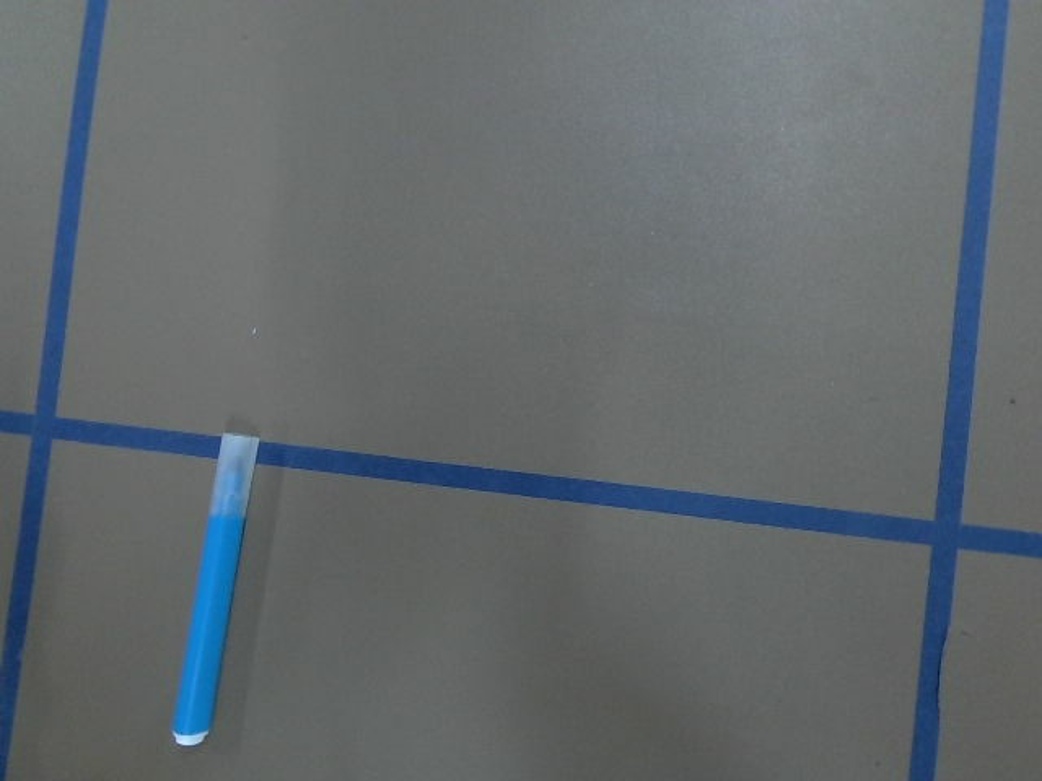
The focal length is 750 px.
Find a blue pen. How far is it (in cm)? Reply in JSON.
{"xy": [201, 676], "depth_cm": 31.6}
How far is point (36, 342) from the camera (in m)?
0.343
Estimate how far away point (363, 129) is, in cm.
33.5
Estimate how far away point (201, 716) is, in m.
0.316
